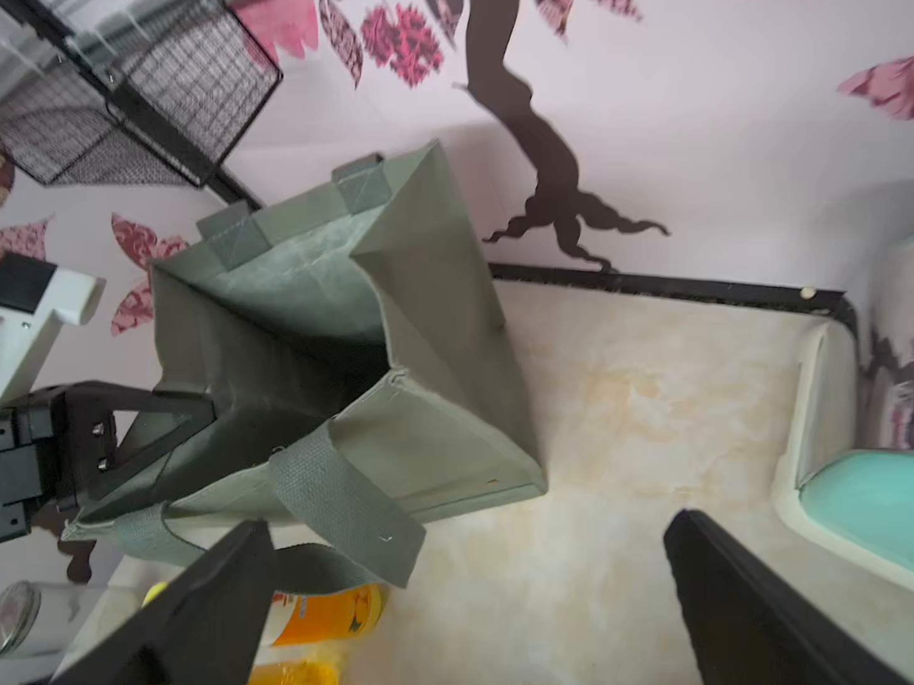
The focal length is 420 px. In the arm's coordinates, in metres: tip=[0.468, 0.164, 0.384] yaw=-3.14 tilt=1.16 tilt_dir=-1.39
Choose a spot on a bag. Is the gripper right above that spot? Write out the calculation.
Bag: at (331, 317)
Going straight down, the gripper lands at: (635, 626)
Offset right in the image ≈ -0.233 m
Offset up in the image ≈ 0.236 m
Image right, in the arm's axes = (cos(yaw), sin(yaw)) = (cos(-3.14), sin(-3.14)) = (-1.000, -0.002)
Image up, in the arm's axes = (-sin(yaw), cos(yaw)) = (0.002, -1.000)
Move = offset right × image right + offset up × image up = -0.233 × (-1.000, -0.002) + 0.236 × (0.002, -1.000) = (0.233, -0.236) m
Target = tip + move = (0.468, 0.164) + (0.233, -0.236) = (0.701, -0.072) m
Distance to move = √(0.233² + (-0.236)²) = 0.332 m
Lined up (within 0.02 m)? 0.332 ≥ 0.02, so no
